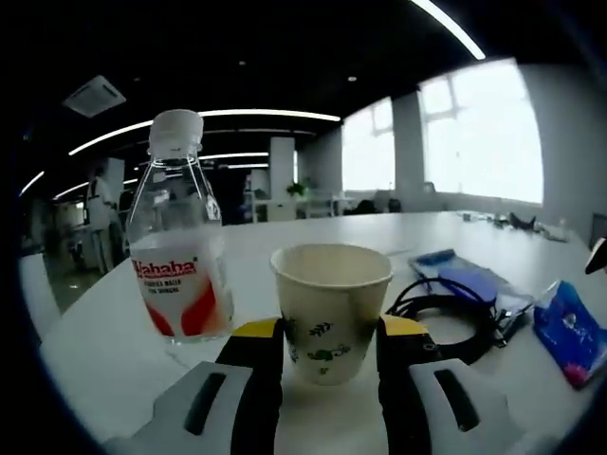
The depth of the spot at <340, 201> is 3.21 metres.
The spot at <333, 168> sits 4.91 metres from the camera.
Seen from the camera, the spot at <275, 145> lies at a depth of 5.31 metres.
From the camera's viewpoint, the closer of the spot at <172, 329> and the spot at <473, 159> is the spot at <172, 329>.
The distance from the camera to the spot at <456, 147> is 1.97 metres.
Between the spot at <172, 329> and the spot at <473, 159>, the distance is 2.70 metres.
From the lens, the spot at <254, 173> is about 5.47 metres away.
